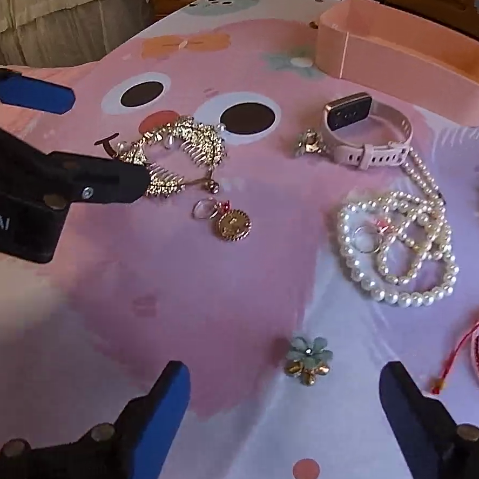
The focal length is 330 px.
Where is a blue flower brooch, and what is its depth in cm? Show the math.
Location: (308, 359)
Edge pixels: (302, 383), (313, 338)
Size in pixels = √((313 − 302)² + (383 − 338)²) = 46 px
Physical size ≈ 2.3 cm
Depth = focal length × physical size ÷ size in pixels = 330 × 2.3 ÷ 46 = 16.5 cm
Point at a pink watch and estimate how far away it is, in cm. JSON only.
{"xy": [362, 128], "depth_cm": 22.7}
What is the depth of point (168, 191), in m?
0.192
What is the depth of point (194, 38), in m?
0.292
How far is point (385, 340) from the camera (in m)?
0.163
